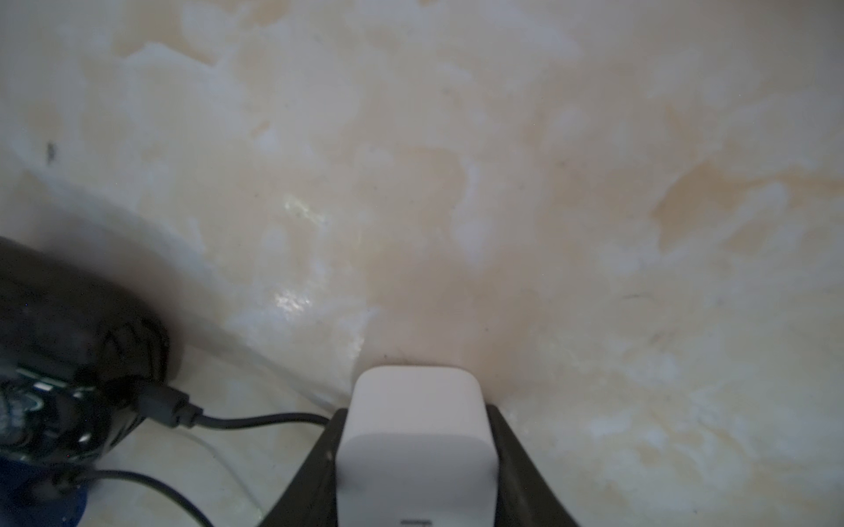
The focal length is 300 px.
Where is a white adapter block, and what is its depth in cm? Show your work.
Location: (417, 456)
Edge pixels: (339, 446), (494, 446)
Size in pixels = 494 - 339 = 155 px
Actual size ≈ 3.6 cm
Depth = focal length · actual size / size in pixels = 300 · 3.6 / 155 = 7.0 cm
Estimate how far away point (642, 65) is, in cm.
6.2
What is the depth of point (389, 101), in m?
0.070
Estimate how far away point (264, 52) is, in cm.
7.0
